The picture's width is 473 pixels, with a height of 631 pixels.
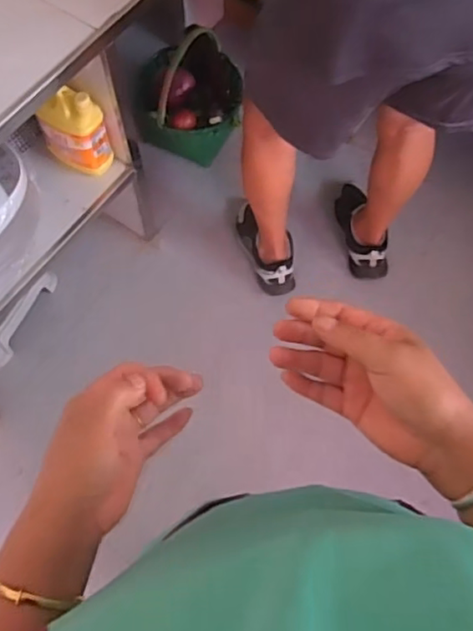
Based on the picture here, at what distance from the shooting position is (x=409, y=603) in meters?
0.24

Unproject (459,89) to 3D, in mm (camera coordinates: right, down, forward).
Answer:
(361, -371, 955)

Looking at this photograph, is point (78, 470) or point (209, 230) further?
point (209, 230)

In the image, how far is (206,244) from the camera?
1.57 m

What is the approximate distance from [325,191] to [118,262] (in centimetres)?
60.4

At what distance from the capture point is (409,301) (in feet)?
5.12

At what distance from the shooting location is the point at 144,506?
1356 millimetres

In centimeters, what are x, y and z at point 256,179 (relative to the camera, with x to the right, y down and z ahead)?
(4.2, -30.1, 127.3)

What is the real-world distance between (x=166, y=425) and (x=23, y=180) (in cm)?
76.4

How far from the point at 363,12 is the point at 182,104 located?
0.87 metres

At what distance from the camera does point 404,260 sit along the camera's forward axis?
1560mm

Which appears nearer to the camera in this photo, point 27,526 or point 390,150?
point 27,526

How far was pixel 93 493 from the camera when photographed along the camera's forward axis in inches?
15.32

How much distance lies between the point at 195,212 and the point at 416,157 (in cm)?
61.7

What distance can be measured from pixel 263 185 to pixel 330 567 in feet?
3.62

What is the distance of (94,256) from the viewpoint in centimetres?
155.1

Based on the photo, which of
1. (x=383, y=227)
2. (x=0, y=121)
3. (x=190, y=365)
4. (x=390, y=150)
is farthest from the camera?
(x=190, y=365)

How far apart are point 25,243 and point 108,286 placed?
0.42m

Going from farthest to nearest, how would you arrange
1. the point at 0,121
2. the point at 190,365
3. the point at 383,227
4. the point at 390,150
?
the point at 190,365 > the point at 383,227 > the point at 390,150 > the point at 0,121

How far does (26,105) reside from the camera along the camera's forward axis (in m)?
0.88

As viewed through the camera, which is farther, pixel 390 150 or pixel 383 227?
pixel 383 227

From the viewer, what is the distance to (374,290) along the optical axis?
1555 millimetres

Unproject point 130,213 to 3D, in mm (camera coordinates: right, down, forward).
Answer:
(-281, -276, 1550)
